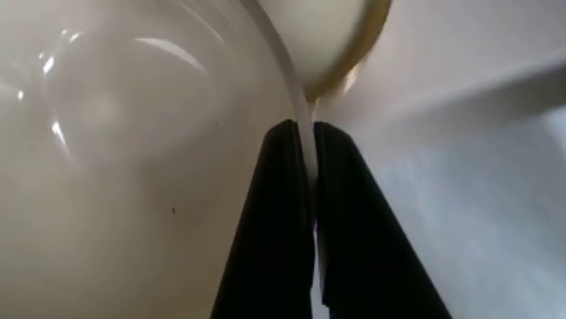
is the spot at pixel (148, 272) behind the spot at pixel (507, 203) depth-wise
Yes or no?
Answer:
No.
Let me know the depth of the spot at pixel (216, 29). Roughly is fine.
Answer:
Around 14 centimeters.
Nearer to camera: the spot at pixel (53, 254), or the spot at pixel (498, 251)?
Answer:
The spot at pixel (53, 254).
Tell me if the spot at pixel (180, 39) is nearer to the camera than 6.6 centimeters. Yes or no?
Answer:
No.
